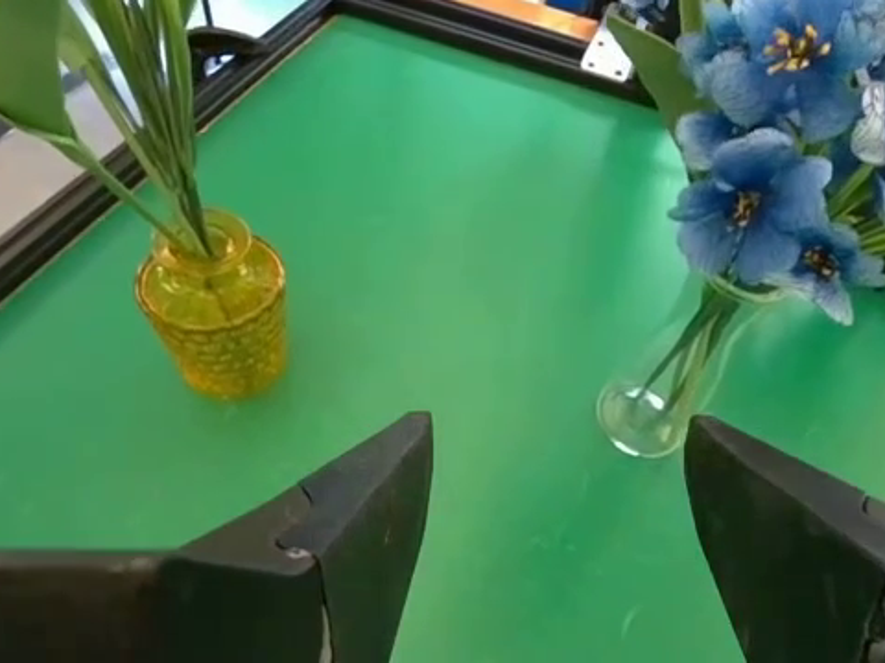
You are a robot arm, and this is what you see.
Give me the fingertip distance to the yellow vase. In inches, please. No need to be exact. Answer in a sentence.

Distance from the claw tips to the yellow vase is estimated at 10 in.

Give me the fingertip distance to the leaf at x=19, y=45. In inches, please. No need to be exact. Answer in a sentence.

Distance from the claw tips to the leaf at x=19, y=45 is estimated at 7 in.

